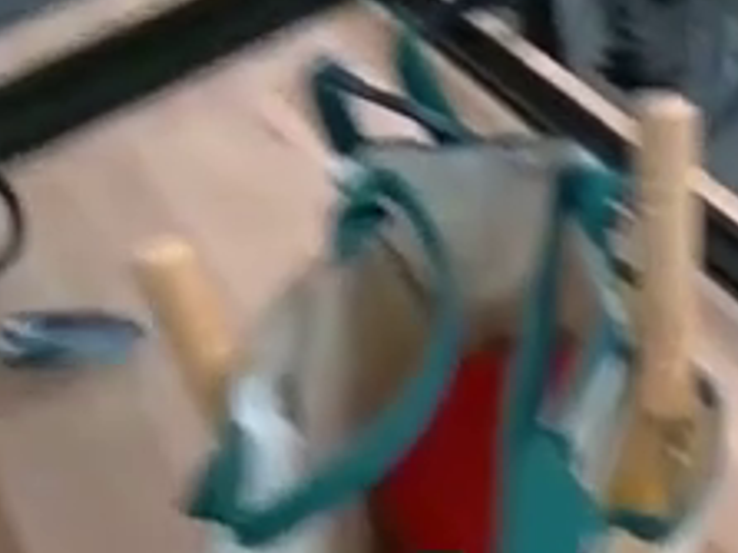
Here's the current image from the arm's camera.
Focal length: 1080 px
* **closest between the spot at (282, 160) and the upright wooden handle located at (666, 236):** upright wooden handle located at (666, 236)
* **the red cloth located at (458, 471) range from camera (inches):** 14.1
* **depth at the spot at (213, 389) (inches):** 12.0
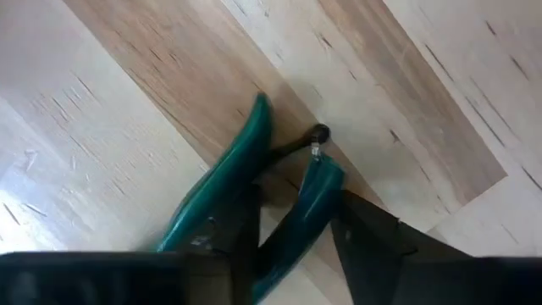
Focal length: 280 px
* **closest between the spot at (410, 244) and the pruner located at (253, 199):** spot at (410, 244)
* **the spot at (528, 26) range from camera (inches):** 3.7
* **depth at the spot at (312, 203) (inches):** 3.8
